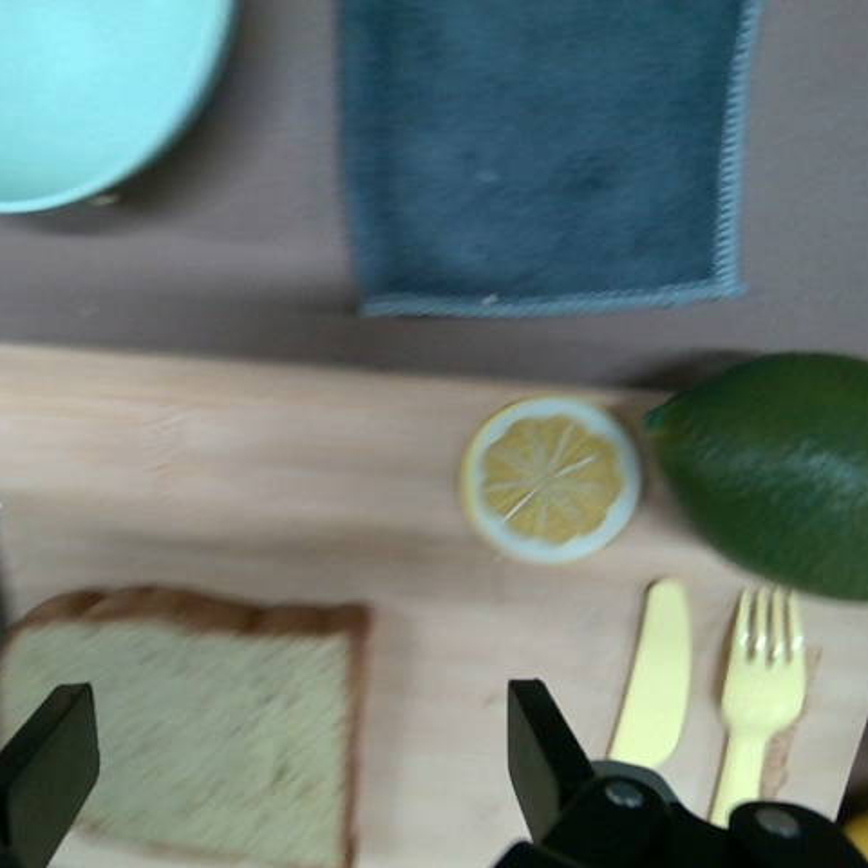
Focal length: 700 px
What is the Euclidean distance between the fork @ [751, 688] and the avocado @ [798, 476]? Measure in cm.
11cm
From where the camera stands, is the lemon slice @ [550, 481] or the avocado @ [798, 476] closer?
The avocado
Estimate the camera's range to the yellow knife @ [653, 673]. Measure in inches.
10in
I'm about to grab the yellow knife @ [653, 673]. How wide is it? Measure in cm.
2cm
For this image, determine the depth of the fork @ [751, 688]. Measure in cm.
24cm
